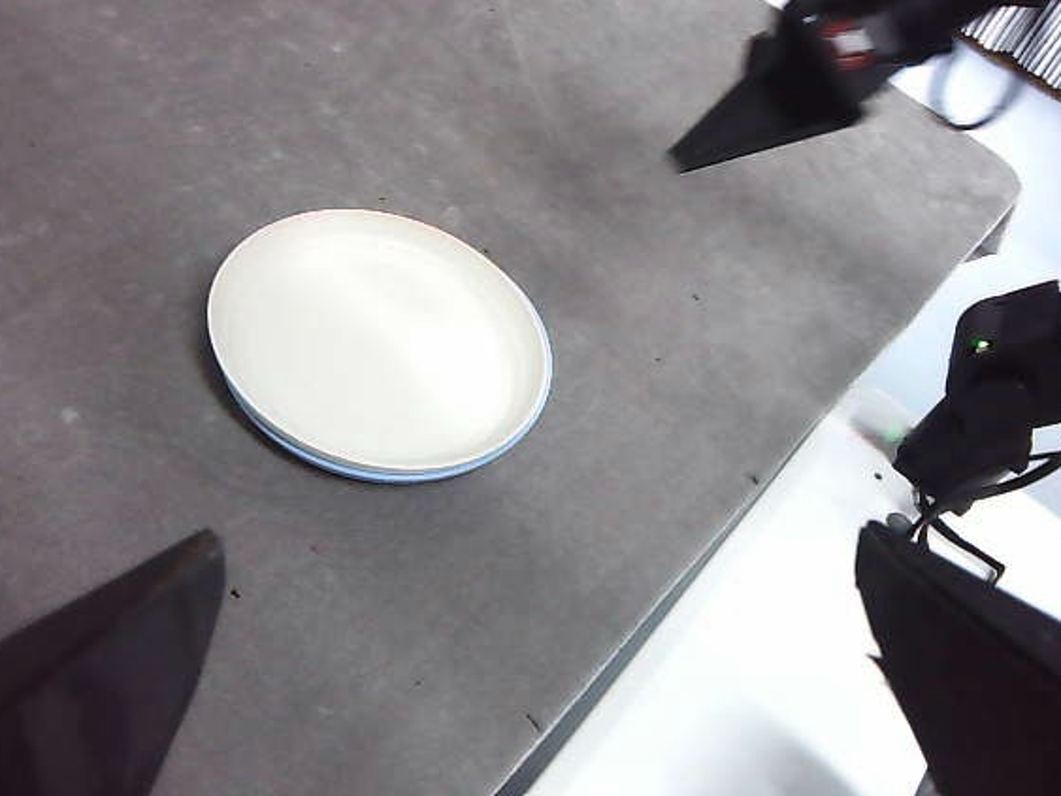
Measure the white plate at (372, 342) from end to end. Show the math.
True size ≈ 20.7 cm
Edge pixels: (208, 309), (549, 384)
Size in the image = √((549 − 208)² + (384 − 309)²) = 349 px
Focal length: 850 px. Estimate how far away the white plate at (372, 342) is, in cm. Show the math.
Distance = focal length × true size ÷ size in the image = 850 × 20.7 ÷ 349 = 50.4 cm
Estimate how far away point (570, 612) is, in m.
0.461
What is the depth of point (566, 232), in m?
0.667
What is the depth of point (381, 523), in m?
0.464
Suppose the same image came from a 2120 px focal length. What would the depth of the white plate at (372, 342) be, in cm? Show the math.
Distance = focal length × true size ÷ size in the image = 2120 × 20.7 ÷ 349 = 125.7 cm
